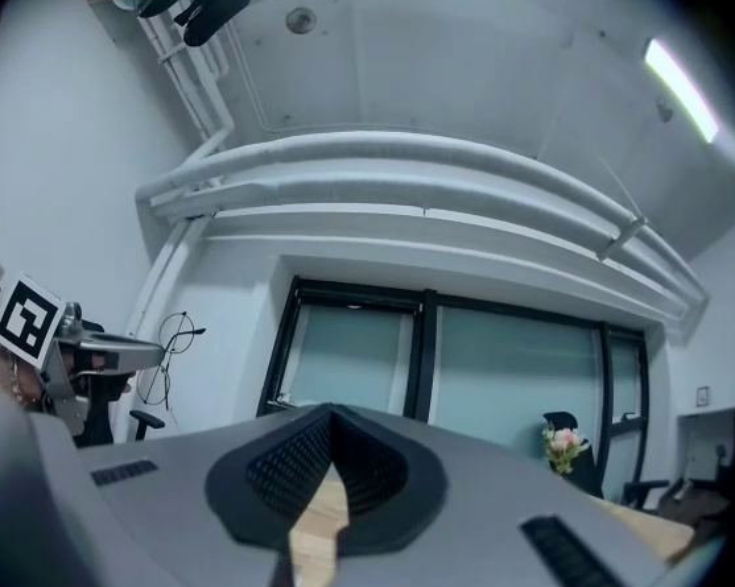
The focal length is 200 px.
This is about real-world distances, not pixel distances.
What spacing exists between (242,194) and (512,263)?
5.104 feet

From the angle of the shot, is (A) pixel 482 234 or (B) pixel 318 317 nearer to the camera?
(A) pixel 482 234

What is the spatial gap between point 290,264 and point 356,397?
35.49 inches

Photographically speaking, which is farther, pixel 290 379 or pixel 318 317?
pixel 318 317

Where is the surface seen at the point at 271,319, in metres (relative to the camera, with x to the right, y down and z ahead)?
(-0.551, 0.148, 1.052)

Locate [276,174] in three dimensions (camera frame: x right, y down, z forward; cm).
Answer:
(-65.1, -90.0, 128.4)

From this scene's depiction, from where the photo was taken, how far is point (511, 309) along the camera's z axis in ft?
4.112

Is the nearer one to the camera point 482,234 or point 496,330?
point 482,234

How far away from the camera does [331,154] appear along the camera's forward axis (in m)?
0.716

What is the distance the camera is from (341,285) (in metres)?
1.301

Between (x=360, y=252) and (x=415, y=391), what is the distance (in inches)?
32.18

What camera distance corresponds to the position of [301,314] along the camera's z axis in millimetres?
1277

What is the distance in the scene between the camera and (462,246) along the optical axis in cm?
110.9

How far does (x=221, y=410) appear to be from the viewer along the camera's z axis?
0.705 m

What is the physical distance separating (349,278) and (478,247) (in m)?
0.803

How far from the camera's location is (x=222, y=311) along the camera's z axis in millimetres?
947

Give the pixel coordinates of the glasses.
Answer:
[170,350]

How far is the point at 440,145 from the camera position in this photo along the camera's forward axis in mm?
658
